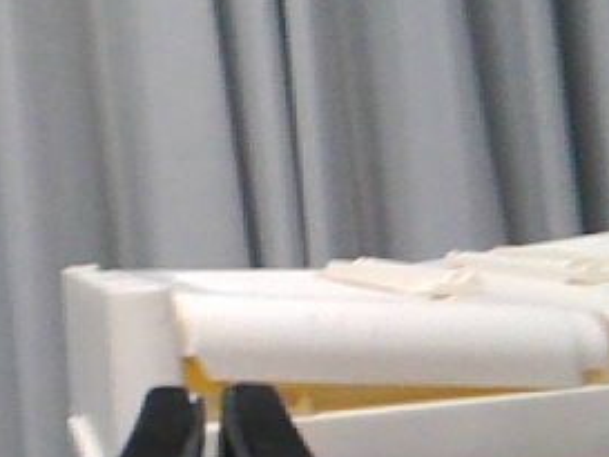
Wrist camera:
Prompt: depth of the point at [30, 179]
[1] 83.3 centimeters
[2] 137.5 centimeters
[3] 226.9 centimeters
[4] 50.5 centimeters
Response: [1]

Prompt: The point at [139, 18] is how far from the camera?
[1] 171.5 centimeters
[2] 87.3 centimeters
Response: [2]

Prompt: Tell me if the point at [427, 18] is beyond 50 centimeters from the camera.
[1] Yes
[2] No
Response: [1]

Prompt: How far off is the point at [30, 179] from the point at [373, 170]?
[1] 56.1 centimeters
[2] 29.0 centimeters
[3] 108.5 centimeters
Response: [2]

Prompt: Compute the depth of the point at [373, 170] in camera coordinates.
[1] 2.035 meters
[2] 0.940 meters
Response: [2]

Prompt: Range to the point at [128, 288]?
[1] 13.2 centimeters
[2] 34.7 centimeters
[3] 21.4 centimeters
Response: [2]

